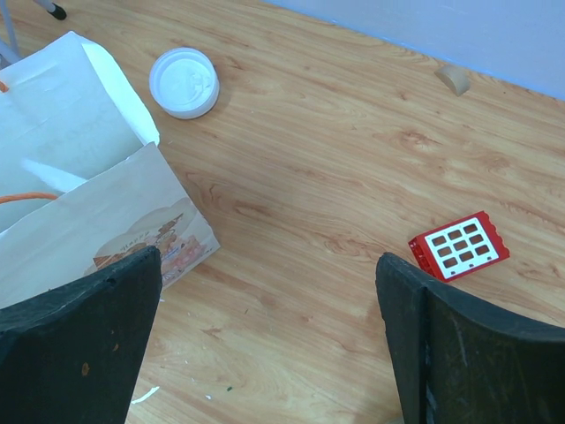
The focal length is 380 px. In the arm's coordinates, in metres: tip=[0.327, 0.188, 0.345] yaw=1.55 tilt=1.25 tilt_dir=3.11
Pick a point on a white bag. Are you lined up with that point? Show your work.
White bag: pixel (70, 121)
Where the gripper would land, going straight down: (277, 324)
Gap right in the image ≈ -0.171 m
Gap up in the image ≈ 0.146 m
Image right, in the arm's axes = (cos(yaw), sin(yaw)) = (cos(1.55), sin(1.55)) = (0.021, 1.000)
Image up, in the arm's axes = (-sin(yaw), cos(yaw)) = (-1.000, 0.021)
Move = gap right × image right + gap up × image up = -0.171 × (0.021, 1.000) + 0.146 × (-1.000, 0.021) = (-0.150, -0.168) m
New position = tip + move = (0.327, 0.188) + (-0.150, -0.168) = (0.177, 0.020) m
Length of the move = √((-0.150)² + (-0.168)²) = 0.225 m
Lined up (within 0.02 m)? 0.225 ≥ 0.02, so no
